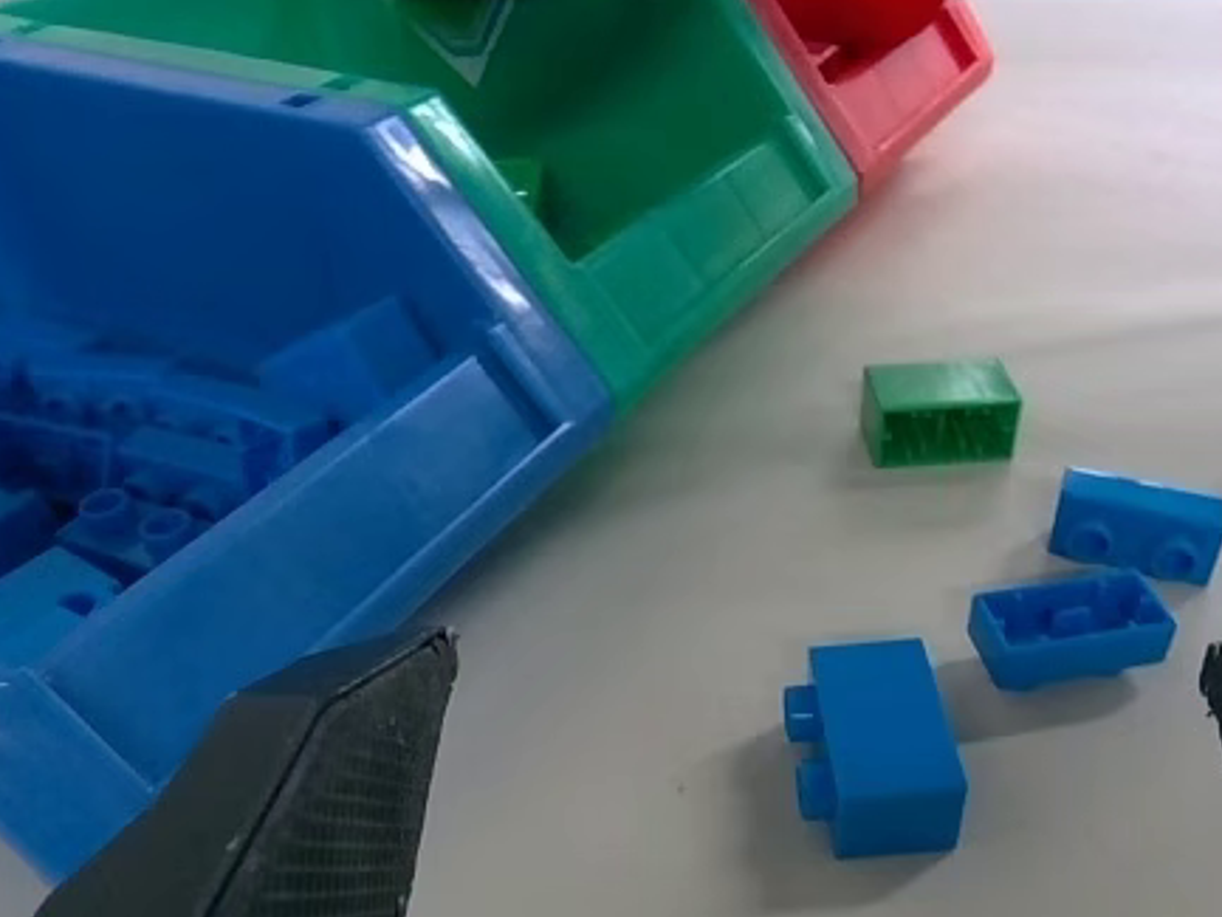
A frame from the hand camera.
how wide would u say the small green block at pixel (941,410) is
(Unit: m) 0.023 m
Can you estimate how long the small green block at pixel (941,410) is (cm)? 3.6 cm
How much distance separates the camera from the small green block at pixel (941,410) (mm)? 252 mm
